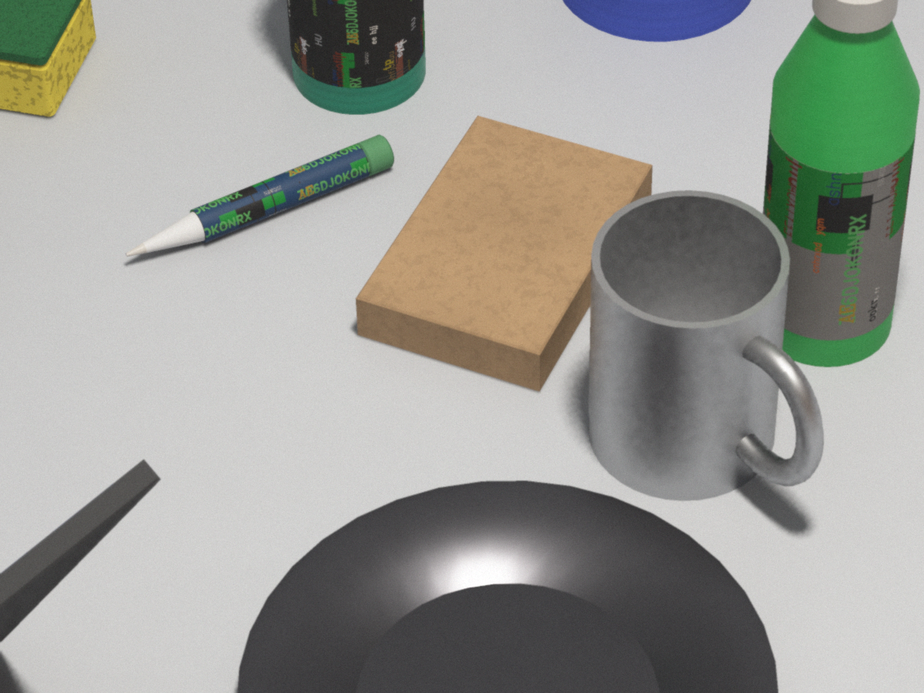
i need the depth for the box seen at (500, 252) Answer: 113.3 cm
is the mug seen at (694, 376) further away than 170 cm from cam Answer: no
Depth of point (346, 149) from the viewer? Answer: 118.8 cm
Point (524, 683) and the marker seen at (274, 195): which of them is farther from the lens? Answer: the marker seen at (274, 195)
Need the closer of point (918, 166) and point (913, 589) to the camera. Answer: point (913, 589)
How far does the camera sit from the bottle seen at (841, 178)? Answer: 104.6 cm
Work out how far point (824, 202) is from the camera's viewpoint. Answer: 105.6 cm
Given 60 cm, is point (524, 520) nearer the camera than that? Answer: no
